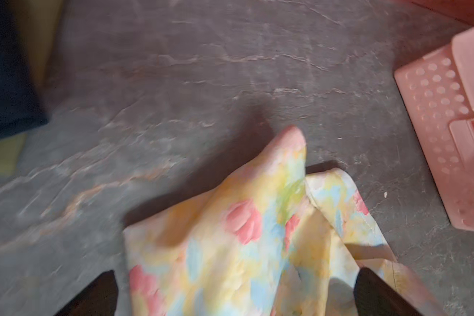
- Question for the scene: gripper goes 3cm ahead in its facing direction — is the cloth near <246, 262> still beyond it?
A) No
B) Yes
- B
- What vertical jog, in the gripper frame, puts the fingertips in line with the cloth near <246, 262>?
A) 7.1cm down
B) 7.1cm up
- A
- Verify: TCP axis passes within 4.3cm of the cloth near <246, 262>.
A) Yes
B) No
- B
